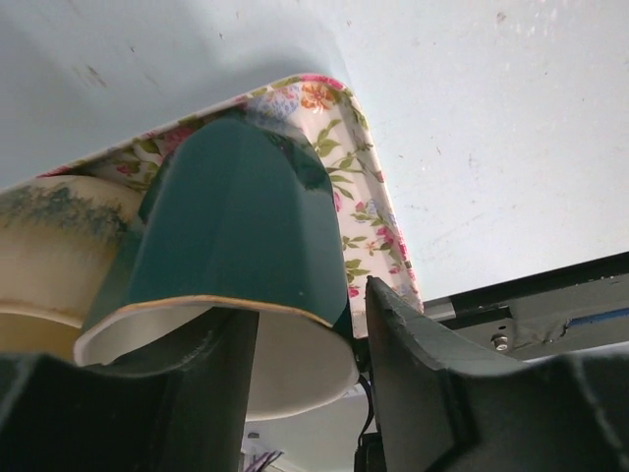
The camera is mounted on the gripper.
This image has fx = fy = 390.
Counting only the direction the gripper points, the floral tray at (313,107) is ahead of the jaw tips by 7.5 cm.
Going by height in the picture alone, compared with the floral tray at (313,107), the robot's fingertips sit lower.
